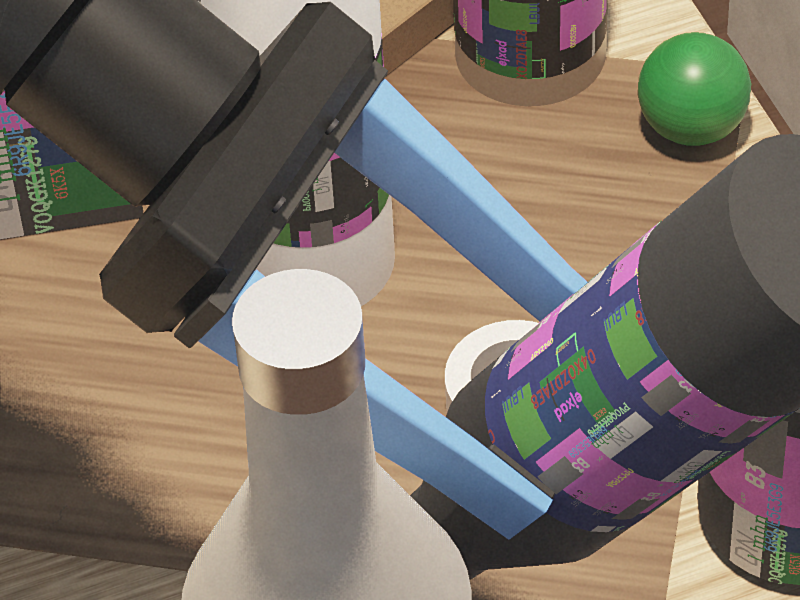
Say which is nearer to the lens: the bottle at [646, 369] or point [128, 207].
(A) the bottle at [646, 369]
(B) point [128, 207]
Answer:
(A)
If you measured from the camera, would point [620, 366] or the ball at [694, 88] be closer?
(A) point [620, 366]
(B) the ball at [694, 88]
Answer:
(A)
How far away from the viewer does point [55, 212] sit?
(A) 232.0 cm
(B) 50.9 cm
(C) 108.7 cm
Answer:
(C)
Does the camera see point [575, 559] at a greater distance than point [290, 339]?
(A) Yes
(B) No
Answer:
(A)
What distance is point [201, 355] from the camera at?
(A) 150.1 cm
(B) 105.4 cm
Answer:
(B)
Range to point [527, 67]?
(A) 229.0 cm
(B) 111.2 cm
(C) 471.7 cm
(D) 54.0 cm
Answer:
(B)
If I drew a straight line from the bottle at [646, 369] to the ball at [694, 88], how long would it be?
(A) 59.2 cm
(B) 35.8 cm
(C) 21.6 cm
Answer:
(B)
